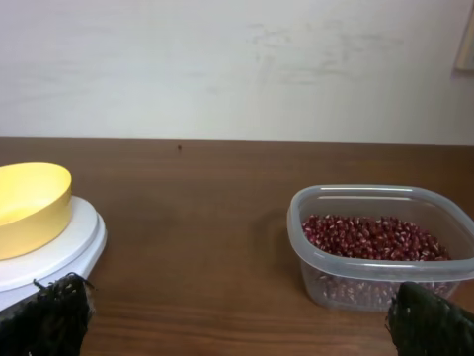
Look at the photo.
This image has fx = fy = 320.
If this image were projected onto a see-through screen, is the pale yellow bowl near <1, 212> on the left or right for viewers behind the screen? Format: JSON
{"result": "right"}
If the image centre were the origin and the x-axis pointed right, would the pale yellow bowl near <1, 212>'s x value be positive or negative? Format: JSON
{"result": "negative"}
